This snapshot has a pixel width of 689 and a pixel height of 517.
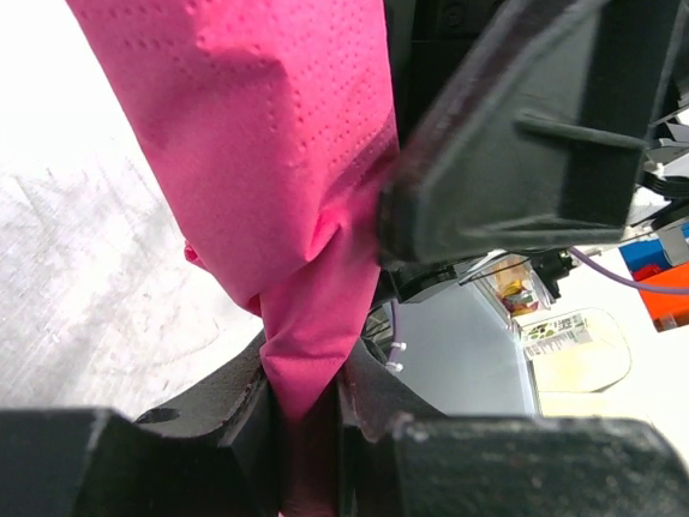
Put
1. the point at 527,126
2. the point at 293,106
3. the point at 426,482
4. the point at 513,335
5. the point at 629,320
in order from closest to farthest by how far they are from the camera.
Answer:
the point at 426,482
the point at 293,106
the point at 527,126
the point at 513,335
the point at 629,320

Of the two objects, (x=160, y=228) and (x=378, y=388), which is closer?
(x=378, y=388)

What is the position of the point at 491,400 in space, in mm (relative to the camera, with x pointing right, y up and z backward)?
(211, -203, -677)

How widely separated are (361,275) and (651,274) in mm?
2940

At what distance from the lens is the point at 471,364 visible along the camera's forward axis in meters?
0.672

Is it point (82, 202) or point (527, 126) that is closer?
point (527, 126)

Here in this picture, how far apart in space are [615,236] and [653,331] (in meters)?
2.652

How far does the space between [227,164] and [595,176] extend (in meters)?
0.088

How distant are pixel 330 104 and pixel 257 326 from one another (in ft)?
1.009

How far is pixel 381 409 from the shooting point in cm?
7.6

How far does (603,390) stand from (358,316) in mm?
2555

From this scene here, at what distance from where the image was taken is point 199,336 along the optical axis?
0.316m

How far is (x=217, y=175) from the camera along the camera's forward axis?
73 mm

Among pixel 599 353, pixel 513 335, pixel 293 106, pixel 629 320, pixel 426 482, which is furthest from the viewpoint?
pixel 629 320

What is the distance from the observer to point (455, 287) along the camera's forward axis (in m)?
0.751

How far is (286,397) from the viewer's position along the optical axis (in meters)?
0.082

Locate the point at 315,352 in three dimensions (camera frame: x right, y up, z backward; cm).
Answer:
(-0.6, -1.8, -9.0)

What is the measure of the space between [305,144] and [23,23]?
34.6 centimetres

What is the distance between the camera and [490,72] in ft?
0.265

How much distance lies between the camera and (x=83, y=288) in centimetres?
26.4

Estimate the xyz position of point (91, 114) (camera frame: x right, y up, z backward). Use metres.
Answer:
(-0.175, 0.100, -0.322)

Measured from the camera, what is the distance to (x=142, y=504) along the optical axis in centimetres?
3.0

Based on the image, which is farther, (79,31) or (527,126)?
(79,31)
